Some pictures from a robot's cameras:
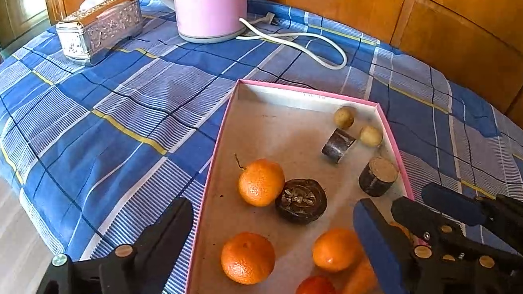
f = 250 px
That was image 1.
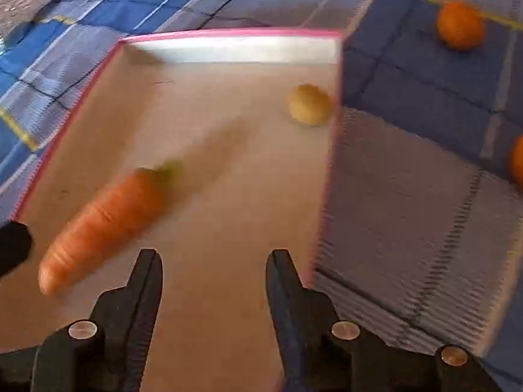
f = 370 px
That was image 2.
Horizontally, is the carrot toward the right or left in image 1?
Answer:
Right
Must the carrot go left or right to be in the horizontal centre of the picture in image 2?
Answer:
Right
